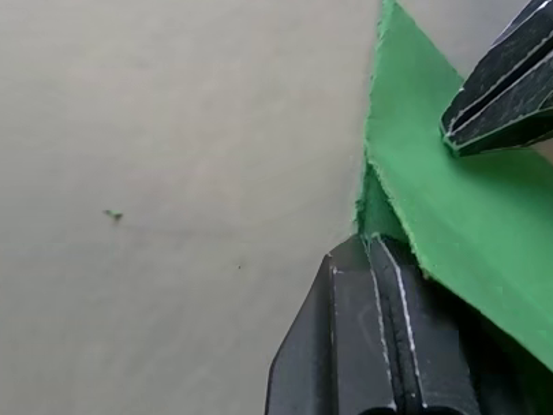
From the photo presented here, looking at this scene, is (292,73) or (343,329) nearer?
(343,329)

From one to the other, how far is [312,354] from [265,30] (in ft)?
0.283

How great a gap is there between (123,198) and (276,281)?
0.105ft

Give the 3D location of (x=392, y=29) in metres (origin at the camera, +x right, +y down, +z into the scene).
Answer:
(0.029, -0.045, 0.133)

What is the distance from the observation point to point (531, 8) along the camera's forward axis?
10.4 cm

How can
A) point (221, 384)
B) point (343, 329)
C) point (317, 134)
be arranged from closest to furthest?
1. point (343, 329)
2. point (221, 384)
3. point (317, 134)

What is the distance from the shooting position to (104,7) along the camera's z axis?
12.4 cm

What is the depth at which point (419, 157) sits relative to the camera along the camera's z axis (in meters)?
0.109

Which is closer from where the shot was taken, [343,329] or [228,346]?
[343,329]

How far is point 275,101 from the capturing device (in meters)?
0.117

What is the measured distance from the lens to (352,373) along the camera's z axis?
0.060 m

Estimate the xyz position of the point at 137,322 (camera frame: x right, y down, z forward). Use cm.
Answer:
(-2.3, 1.9, 9.1)

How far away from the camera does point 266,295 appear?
96mm

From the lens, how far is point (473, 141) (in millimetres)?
106

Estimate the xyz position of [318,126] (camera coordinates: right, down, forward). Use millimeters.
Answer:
(9, -17, 115)

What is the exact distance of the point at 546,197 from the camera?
111mm

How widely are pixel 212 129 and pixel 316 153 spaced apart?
0.022 m

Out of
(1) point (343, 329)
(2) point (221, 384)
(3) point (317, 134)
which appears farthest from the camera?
(3) point (317, 134)

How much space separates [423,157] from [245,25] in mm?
52

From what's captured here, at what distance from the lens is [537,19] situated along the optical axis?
10.2cm

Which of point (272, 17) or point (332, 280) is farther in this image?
point (272, 17)

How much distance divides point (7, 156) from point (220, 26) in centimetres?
5.4

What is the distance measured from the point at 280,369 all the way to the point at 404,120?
69 millimetres
